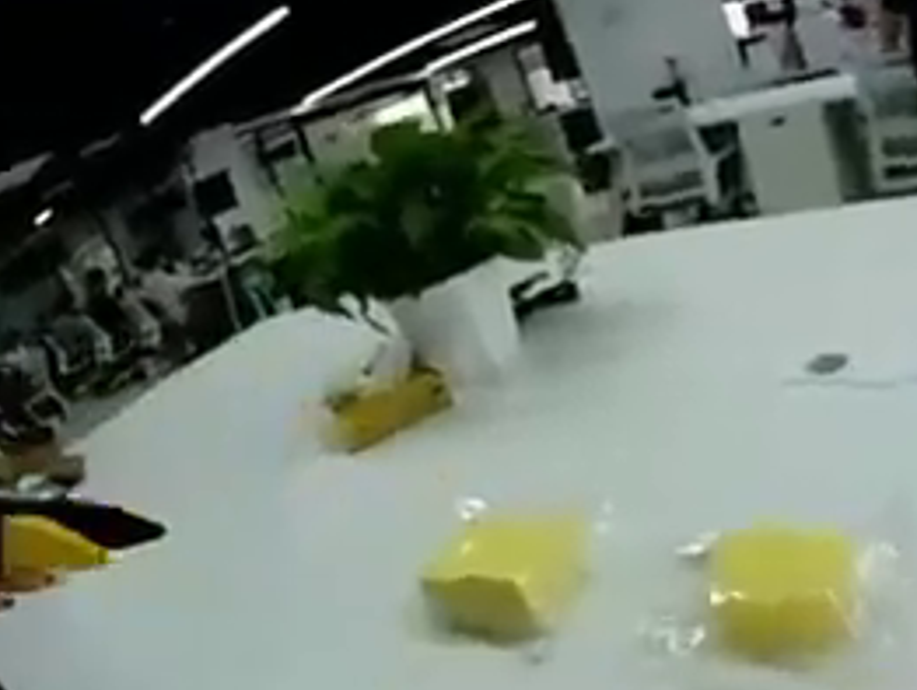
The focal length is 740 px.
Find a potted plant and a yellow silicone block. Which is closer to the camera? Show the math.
Potted plant: pixel (411, 225), depth ≈ 73.2 cm
Yellow silicone block: pixel (502, 583), depth ≈ 43.9 cm
Comparison: 43.9 < 73.2
Closer to the camera: yellow silicone block
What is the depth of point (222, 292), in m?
5.40
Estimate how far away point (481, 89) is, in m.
5.35
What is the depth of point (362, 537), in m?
0.64
